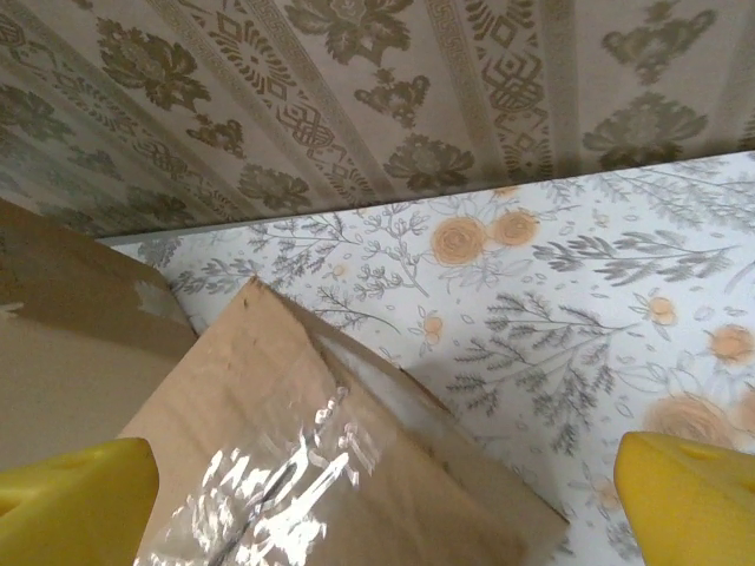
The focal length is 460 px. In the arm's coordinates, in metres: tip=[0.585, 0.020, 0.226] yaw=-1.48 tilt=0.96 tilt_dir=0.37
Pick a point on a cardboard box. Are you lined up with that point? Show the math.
Cardboard box: pixel (415, 495)
Spot straight below the gripper: (438, 471)
Offset right in the image ≈ -0.007 m
Offset up in the image ≈ -0.006 m
Image right, in the arm's axes = (cos(yaw), sin(yaw)) = (cos(-1.48), sin(-1.48)) = (0.091, -0.996)
Image up, in the arm's axes = (-sin(yaw), cos(yaw)) = (0.996, 0.091)
Move = offset right · image right + offset up · image up = -0.007 · (0.091, -0.996) + (-0.006) · (0.996, 0.091) = (-0.007, 0.006) m
New position = tip + move = (0.585, 0.020) + (-0.007, 0.006) = (0.578, 0.026) m
Distance to move = √((-0.007)² + 0.006²) = 0.009 m
Lined up (within 0.02 m)? 0.009 < 0.02, so yes
